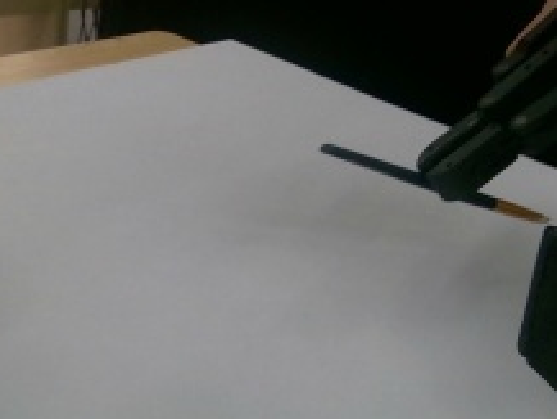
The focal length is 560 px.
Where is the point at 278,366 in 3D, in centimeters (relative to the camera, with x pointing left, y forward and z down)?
(0.1, 24.8, 7.0)

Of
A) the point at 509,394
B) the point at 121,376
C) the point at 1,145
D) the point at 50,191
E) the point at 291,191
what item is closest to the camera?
the point at 121,376

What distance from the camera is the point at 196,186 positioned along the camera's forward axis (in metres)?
0.361

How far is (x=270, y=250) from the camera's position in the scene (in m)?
0.324

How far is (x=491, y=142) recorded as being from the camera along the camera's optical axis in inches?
11.22

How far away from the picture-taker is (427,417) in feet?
0.815

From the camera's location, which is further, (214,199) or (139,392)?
(214,199)

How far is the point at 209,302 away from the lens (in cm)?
27.0

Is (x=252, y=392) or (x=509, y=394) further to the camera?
(x=509, y=394)

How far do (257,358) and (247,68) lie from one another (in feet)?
1.332

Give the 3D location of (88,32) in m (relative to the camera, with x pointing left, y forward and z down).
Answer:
(0.639, 1.816, -0.598)

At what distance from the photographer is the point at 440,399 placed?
10.24 inches

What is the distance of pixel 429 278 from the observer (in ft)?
1.127

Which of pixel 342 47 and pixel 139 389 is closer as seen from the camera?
pixel 139 389

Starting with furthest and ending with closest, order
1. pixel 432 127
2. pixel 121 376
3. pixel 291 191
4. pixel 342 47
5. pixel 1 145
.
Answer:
1. pixel 342 47
2. pixel 432 127
3. pixel 291 191
4. pixel 1 145
5. pixel 121 376

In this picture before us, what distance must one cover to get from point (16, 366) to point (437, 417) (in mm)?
179

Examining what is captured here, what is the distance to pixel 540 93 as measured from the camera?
0.301 m

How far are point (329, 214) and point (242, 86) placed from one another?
0.701 feet

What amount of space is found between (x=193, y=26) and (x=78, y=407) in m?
1.300

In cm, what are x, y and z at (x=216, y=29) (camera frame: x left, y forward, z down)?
(15.0, 132.9, -42.5)

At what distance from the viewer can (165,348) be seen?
9.28 inches

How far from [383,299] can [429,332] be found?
0.094 ft

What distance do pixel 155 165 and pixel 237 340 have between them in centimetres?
16.1
